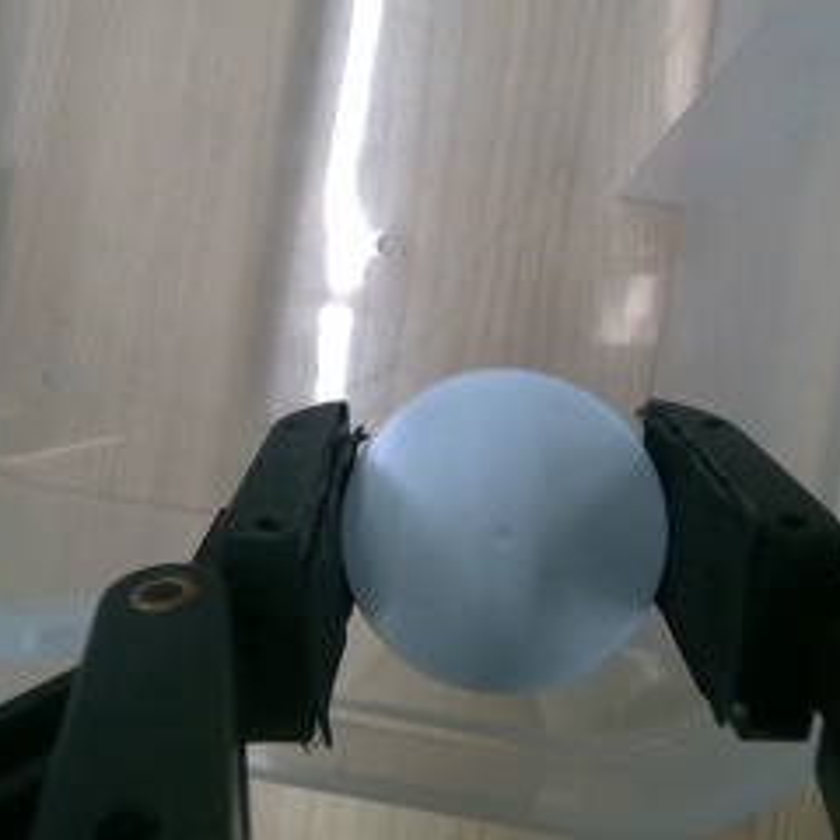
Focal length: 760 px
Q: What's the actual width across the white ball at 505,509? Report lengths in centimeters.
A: About 3.7 cm, judging by the image.
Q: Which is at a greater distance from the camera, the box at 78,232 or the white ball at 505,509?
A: It would be the box.
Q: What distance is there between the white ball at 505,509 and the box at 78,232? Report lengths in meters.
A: Estimated: 0.150 m.
